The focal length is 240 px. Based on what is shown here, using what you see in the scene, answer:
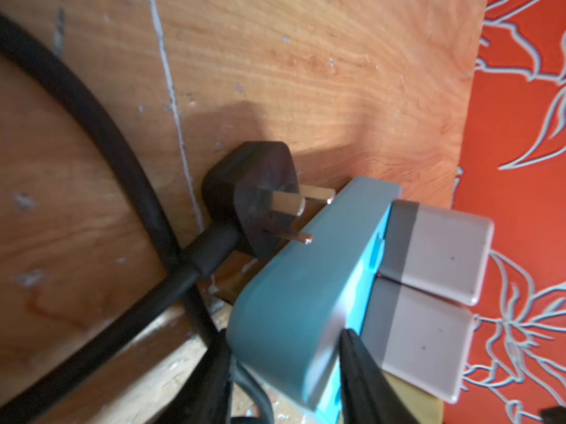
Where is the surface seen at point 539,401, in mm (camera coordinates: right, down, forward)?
(552, 383, 519)

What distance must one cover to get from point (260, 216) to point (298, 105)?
0.058 metres

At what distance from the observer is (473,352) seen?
0.588 meters

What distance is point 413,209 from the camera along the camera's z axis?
0.120 metres

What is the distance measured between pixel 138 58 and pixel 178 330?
3.35 inches

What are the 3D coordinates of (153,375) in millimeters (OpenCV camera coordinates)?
(-46, 55, 87)

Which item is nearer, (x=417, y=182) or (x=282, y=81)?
(x=282, y=81)

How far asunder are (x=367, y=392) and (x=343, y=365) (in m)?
0.015

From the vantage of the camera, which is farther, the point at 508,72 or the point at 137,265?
the point at 508,72

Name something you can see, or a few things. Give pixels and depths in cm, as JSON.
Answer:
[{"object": "red flowered wall", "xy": [547, 110], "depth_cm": 42.5}, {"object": "wooden table", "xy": [309, 72], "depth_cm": 11.3}, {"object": "blue power strip", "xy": [309, 286], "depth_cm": 8.3}]

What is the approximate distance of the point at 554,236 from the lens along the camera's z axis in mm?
455

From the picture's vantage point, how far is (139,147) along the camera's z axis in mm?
68

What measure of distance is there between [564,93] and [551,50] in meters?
0.073

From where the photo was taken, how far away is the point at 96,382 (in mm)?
73

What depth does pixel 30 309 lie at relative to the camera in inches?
2.32

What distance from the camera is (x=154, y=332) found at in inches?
3.29

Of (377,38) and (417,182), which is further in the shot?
(417,182)

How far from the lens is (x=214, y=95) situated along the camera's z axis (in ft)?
0.268
